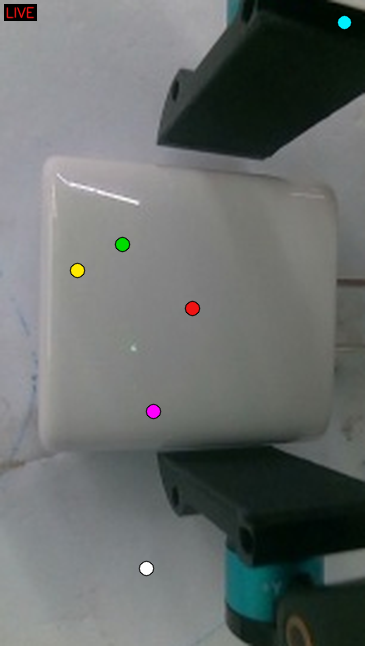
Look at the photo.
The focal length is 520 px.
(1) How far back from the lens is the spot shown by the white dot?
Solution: The depth is 11 cm.
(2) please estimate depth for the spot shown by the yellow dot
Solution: I'd say 7 cm.
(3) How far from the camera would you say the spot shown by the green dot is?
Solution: About 7 cm.
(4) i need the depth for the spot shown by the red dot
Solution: The camera is 8 cm from the spot shown by the red dot.
